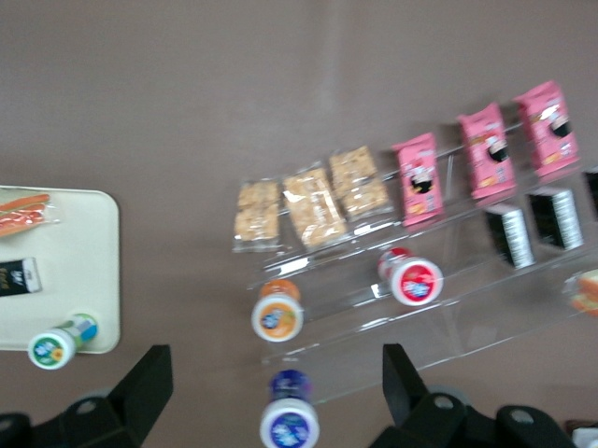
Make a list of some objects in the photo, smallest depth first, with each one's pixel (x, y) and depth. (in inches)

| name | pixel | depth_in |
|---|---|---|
| orange bottle | [277, 315] | 16.3 |
| pink snack package | [483, 132] | 19.7 |
| pink snack package | [543, 110] | 19.7 |
| pink snack package | [417, 157] | 19.8 |
| cracker package | [256, 222] | 20.5 |
| cracker package | [357, 184] | 20.8 |
| cracker package | [316, 219] | 20.9 |
| white tray | [77, 257] | 22.5 |
| clear plastic shelf | [483, 302] | 23.5 |

